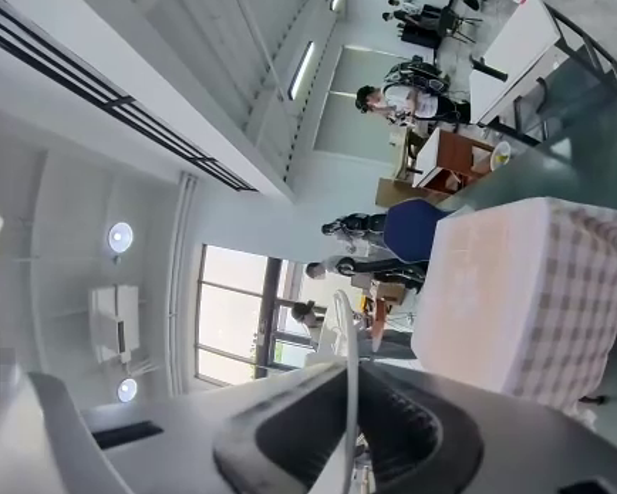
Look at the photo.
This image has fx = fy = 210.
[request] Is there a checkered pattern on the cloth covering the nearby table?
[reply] Yes, the cloth has a checkered pattern.
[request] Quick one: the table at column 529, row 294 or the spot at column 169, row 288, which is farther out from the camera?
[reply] The spot at column 169, row 288
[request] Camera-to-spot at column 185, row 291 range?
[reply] 452 cm
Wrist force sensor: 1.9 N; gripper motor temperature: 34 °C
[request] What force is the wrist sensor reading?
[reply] The wrist force sensor reads 1.9 N.
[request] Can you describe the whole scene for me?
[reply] The view is turned on its side and shows a bright indoor workspace with white walls, ceiling lights and a large window. Several people are standing or sitting among tables and equipment, and a table with a checkered cloth is close by. Part of a grey and black device fills the bottom edge of the photo.
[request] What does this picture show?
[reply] It shows a sideways view of a bright room where people are around tables and equipment, with a large window in the background.
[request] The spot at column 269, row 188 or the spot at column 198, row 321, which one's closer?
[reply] The spot at column 269, row 188
